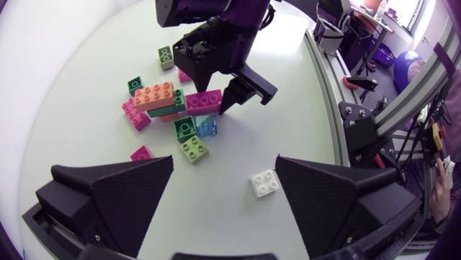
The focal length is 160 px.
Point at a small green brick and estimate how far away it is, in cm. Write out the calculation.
Position in the image: (194, 149)
Edge pixels: (187, 140), (201, 158)
Apparent size = sqrt((201 - 187)**2 + (158 - 140)**2) = 23 px
Physical size ~ 3.4 cm
Depth = focal length * physical size / apparent size = 160 * 3.4 / 23 = 23.7 cm
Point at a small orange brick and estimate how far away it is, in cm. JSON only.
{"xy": [154, 97], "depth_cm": 22.2}
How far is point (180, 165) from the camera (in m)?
0.239
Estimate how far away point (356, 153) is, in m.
0.190
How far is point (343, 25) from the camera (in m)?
0.266
